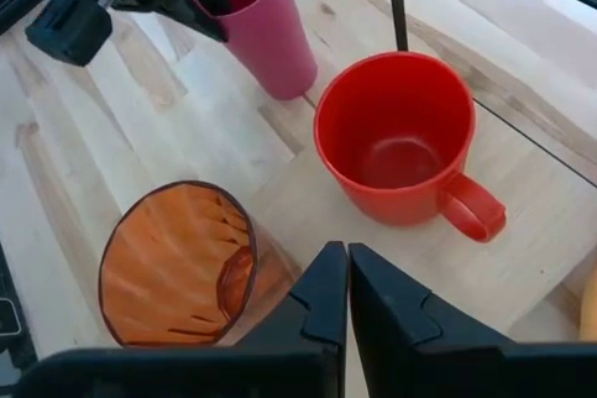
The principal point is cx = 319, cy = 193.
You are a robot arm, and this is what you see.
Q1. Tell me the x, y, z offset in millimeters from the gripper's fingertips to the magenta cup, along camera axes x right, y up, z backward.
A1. (-50, 138, -213)

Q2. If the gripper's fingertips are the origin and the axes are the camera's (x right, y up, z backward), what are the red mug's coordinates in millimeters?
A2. (45, 66, -178)

